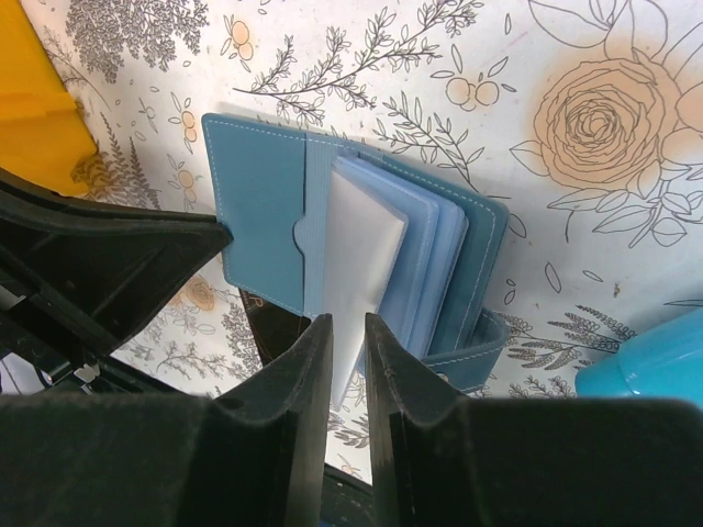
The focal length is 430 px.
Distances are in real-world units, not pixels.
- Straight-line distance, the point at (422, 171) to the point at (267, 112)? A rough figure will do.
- 3 in
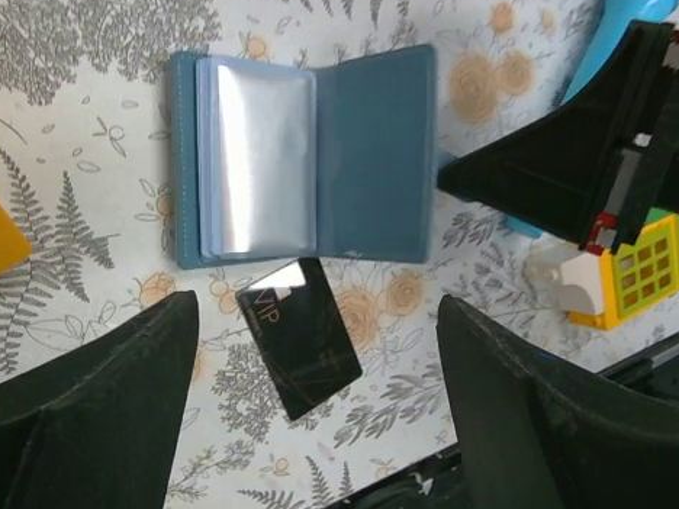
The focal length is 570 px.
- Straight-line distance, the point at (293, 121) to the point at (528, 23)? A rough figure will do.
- 8 in
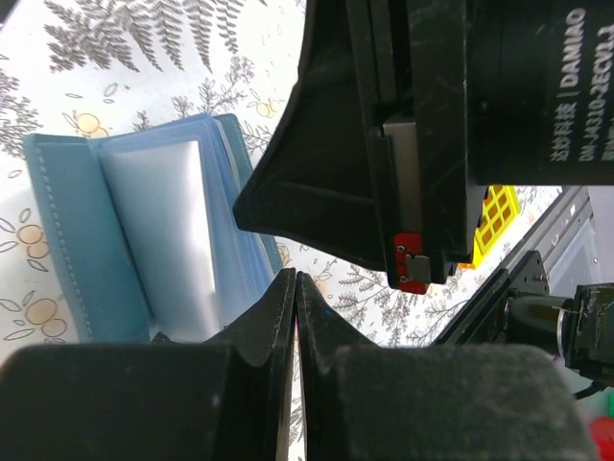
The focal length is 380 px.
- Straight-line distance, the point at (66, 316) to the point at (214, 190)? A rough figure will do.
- 4 in
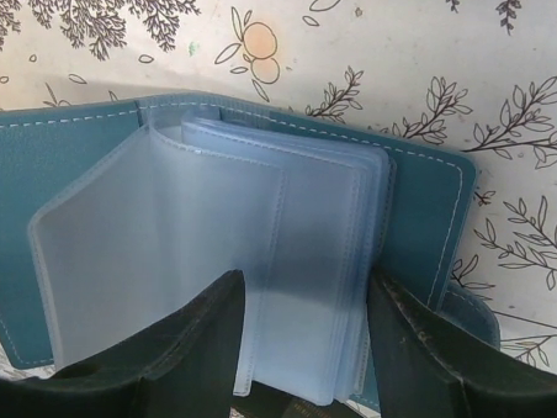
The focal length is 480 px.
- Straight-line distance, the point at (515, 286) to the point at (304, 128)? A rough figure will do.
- 3 in
